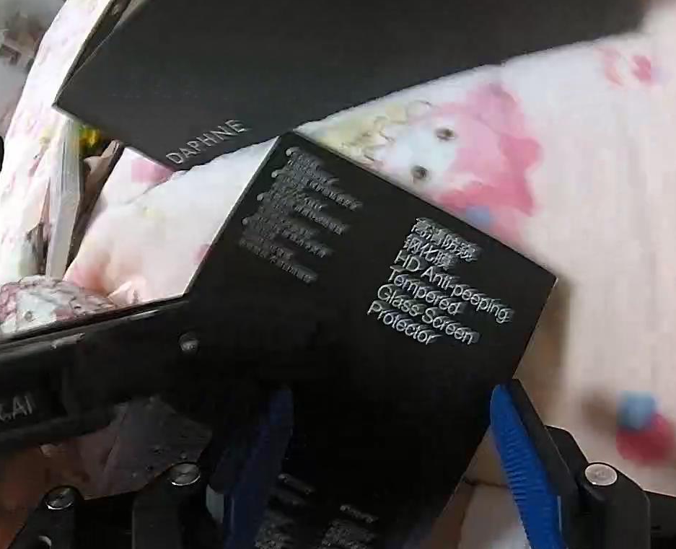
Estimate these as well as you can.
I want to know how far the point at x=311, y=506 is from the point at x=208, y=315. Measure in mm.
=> It's about 60 mm.
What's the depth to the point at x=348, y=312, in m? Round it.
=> Depth: 0.11 m.
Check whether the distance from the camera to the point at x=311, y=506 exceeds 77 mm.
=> Yes.
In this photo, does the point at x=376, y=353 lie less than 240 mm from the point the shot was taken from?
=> Yes.
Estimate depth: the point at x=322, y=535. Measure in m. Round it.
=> Estimated at 0.10 m.
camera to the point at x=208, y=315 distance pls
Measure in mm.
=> Around 83 mm.
